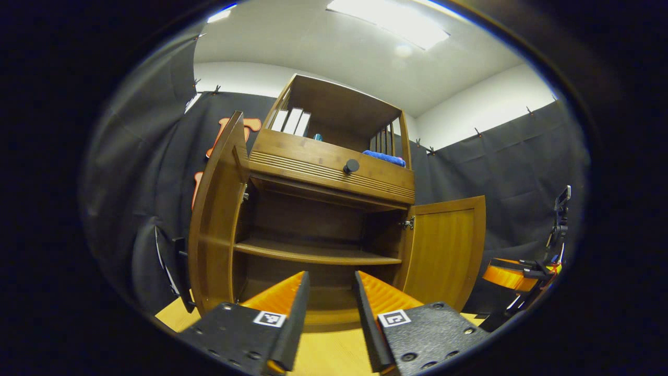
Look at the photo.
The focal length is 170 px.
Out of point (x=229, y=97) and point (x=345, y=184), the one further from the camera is point (x=229, y=97).
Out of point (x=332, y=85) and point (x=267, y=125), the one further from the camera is point (x=332, y=85).
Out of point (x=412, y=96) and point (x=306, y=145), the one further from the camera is point (x=412, y=96).
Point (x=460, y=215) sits 13.8 inches from the camera.
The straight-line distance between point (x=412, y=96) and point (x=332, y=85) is 77.4 inches.
